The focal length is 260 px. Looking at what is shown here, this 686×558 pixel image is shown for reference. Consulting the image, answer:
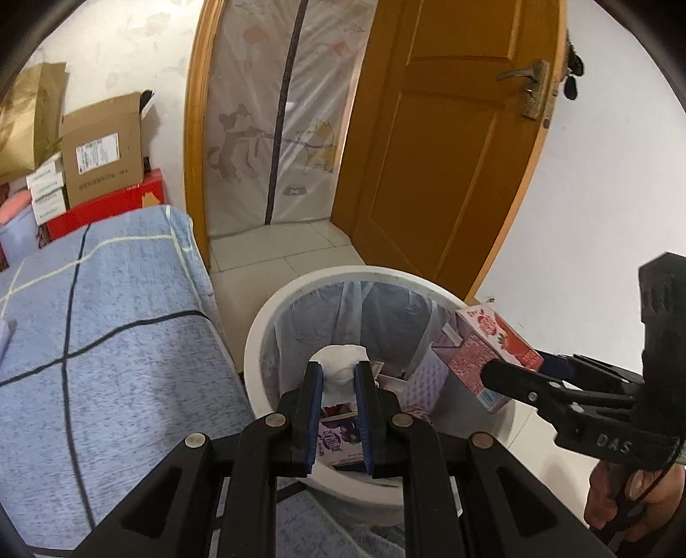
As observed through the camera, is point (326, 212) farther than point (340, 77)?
Yes

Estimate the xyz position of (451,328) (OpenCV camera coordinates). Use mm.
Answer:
(77, 19, 169)

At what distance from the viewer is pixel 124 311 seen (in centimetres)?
18.0

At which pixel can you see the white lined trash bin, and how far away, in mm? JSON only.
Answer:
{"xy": [257, 344], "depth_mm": 194}

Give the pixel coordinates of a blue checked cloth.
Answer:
(106, 322)

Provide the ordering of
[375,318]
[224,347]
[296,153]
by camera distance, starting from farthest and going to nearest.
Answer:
[296,153]
[375,318]
[224,347]

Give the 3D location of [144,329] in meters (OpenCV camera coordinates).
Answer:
(-0.162, 0.024, 0.174)

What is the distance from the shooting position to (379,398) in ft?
0.299

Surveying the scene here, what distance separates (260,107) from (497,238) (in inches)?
42.34

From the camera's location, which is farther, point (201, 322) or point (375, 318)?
point (375, 318)

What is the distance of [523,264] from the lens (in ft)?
2.823

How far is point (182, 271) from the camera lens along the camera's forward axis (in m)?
0.253

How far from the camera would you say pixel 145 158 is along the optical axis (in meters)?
0.574

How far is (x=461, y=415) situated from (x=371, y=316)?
160mm

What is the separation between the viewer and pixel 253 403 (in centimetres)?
15.7

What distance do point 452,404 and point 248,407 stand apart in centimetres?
21.4

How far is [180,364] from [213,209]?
1186 mm

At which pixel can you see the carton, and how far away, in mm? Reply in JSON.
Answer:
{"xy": [484, 344], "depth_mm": 150}

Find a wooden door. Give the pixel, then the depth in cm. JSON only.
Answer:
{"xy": [450, 150], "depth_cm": 65.6}

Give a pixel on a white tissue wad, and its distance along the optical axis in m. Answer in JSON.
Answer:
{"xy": [341, 357], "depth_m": 0.131}

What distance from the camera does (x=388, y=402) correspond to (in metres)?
0.090

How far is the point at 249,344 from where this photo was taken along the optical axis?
19.2 cm
